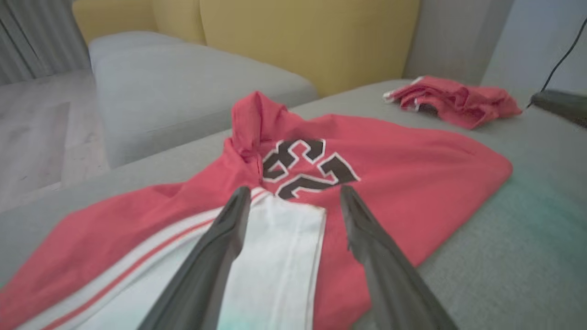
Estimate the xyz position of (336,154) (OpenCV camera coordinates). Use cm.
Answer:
(4.5, -2.1, 23.4)

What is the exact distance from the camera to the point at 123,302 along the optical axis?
0.122 metres

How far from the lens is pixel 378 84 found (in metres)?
0.577

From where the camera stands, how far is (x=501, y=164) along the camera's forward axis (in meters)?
0.236

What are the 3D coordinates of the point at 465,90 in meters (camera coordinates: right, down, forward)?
(0.244, -0.120, 0.308)

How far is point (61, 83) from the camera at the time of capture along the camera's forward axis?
6.581ft

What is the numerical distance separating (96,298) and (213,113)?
0.449 meters

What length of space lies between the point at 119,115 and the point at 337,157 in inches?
20.45

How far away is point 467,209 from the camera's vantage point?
19.7 centimetres

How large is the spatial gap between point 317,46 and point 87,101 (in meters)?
1.824

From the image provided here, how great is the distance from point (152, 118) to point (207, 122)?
111 millimetres

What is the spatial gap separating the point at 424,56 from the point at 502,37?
34.7cm

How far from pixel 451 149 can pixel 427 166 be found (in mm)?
46

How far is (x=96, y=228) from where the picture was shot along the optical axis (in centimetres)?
14.3

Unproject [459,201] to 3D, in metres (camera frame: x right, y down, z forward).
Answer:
(0.153, 0.025, 0.202)

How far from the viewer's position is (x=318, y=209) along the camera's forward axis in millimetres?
183

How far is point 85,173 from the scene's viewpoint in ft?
2.891

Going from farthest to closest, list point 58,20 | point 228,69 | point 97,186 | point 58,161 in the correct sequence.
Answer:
point 58,20, point 58,161, point 228,69, point 97,186

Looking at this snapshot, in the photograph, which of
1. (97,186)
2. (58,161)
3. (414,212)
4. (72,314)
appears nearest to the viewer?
(72,314)

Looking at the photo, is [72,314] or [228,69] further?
[228,69]

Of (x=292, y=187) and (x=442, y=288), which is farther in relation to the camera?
(x=292, y=187)

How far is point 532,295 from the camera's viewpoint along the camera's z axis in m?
0.147

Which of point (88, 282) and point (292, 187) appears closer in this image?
point (88, 282)
